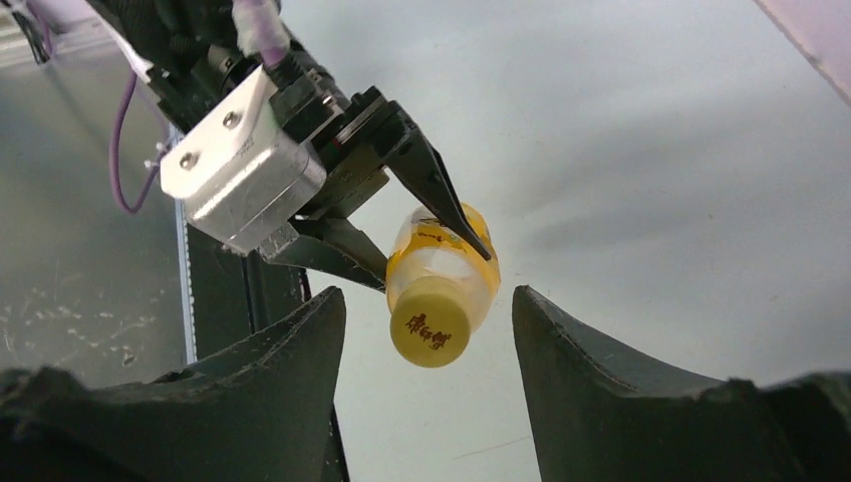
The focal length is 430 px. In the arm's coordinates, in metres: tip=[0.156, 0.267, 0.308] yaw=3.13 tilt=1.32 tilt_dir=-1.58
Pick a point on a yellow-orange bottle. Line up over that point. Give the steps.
Yellow-orange bottle: pixel (430, 338)
Going straight down, the gripper lands at: (427, 296)
Error right in the image ≈ 0.001 m
Error up in the image ≈ -0.013 m
Image right, in the arm's axes = (cos(yaw), sin(yaw)) = (cos(3.13), sin(3.13)) = (-1.000, 0.012)
Image up, in the arm's axes = (-sin(yaw), cos(yaw)) = (-0.012, -1.000)
Move = error right · image right + error up · image up = 0.001 · (-1.000, 0.012) + (-0.013) · (-0.012, -1.000) = (-0.001, 0.013) m
Target = tip + move = (0.156, 0.267) + (-0.001, 0.013) = (0.155, 0.280) m
Length of the move = √((-0.001)² + 0.013²) = 0.013 m
Lined up before moving (within 0.02 m)? 0.013 < 0.02, so yes
